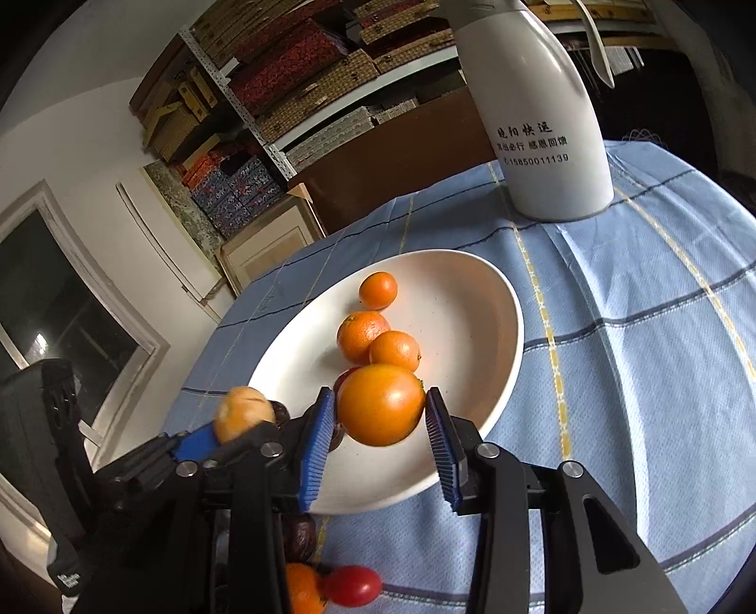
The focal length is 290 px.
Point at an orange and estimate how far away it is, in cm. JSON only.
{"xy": [382, 399], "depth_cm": 11.1}
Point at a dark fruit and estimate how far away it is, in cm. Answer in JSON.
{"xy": [297, 527], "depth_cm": 15.4}
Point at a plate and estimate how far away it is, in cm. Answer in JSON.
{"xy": [463, 314], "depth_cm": 23.6}
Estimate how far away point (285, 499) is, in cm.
6.0
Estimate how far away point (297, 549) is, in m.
0.14
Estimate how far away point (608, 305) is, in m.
0.17
